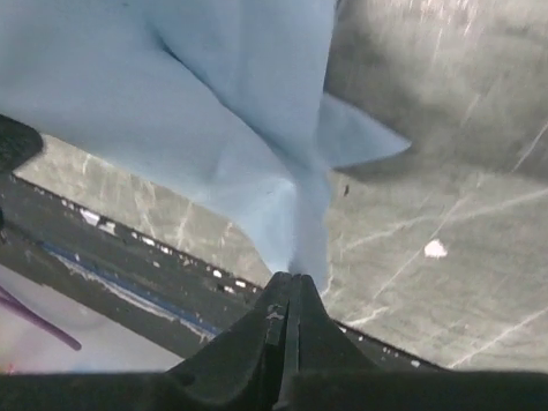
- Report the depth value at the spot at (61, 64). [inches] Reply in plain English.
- 5.2 inches.
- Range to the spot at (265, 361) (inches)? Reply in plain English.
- Depth: 3.2 inches.
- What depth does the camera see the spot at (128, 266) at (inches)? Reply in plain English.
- About 13.7 inches.
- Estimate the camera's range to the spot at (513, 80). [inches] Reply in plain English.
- Close to 5.8 inches.
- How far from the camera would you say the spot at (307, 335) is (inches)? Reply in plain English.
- That's 3.6 inches.
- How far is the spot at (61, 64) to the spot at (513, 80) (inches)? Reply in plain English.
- The distance is about 5.0 inches.
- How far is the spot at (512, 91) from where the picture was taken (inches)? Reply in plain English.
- Somewhere near 5.8 inches.
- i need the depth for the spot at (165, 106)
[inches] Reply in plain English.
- The camera is 5.5 inches from the spot at (165, 106).
